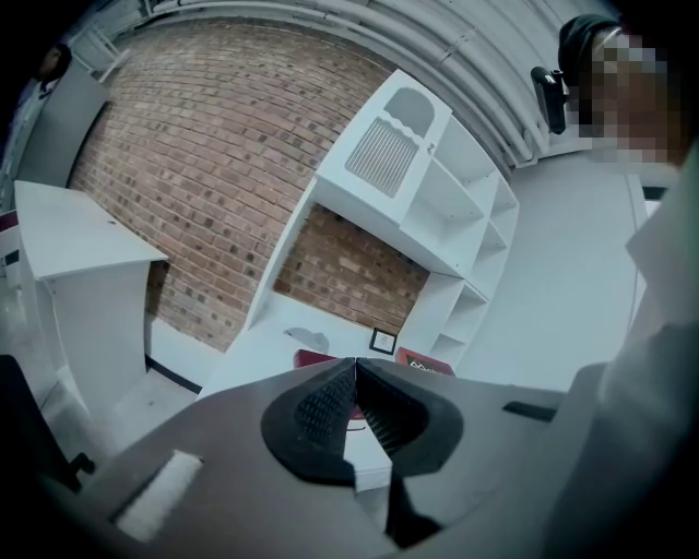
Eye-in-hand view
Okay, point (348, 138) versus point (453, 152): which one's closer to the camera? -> point (348, 138)
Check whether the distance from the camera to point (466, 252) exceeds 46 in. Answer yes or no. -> no
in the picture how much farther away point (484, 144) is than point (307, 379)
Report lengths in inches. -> around 35 in
